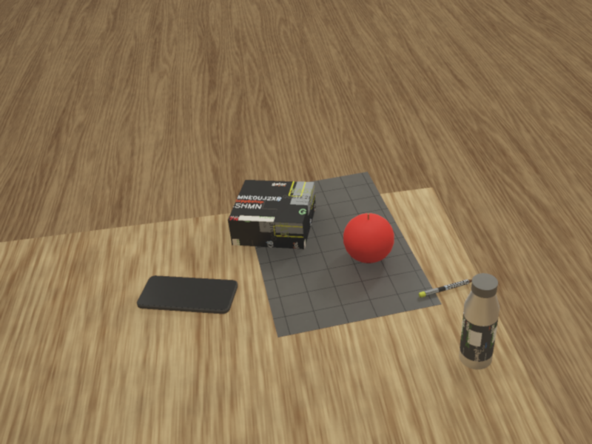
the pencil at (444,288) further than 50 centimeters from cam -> yes
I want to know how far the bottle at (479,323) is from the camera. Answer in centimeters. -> 80.6 centimeters from the camera.
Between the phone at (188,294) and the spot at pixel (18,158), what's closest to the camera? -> The phone at (188,294) is the nearer one.
